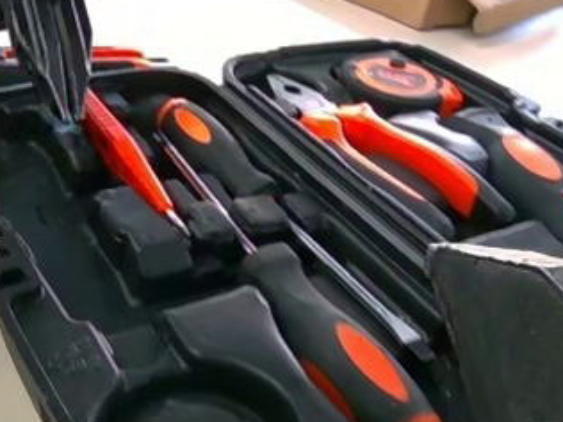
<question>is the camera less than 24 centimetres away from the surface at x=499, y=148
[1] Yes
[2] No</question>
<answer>[2]</answer>
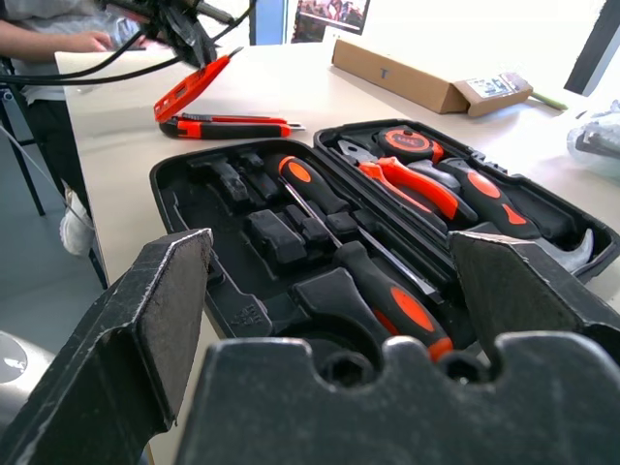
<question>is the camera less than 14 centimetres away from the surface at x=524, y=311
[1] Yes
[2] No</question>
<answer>[1]</answer>
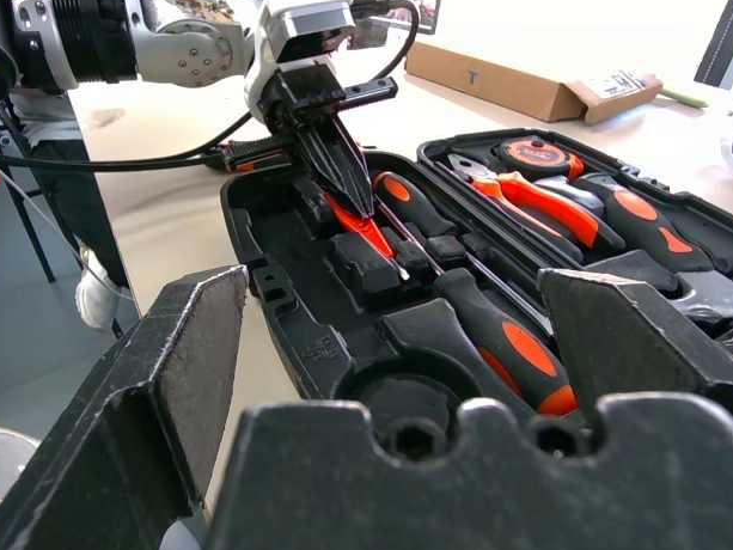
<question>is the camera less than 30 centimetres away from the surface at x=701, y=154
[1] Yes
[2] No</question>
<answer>[2]</answer>
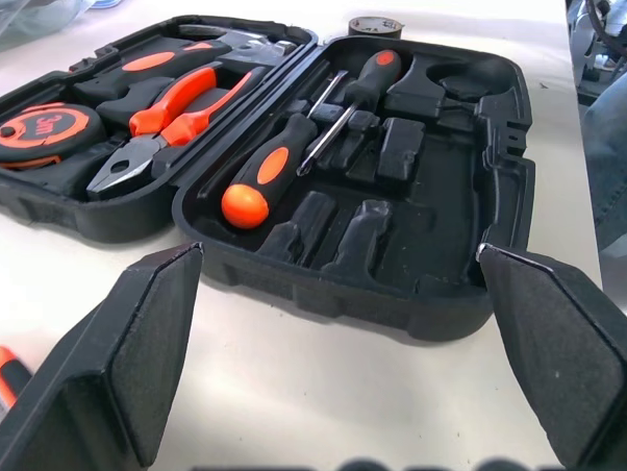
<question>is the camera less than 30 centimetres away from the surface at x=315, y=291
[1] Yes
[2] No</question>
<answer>[1]</answer>
